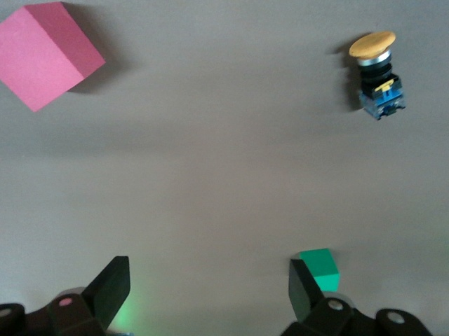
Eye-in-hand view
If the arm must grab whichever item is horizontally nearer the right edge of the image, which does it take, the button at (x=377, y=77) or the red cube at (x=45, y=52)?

The button.

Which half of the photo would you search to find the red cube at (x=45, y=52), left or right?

Left.

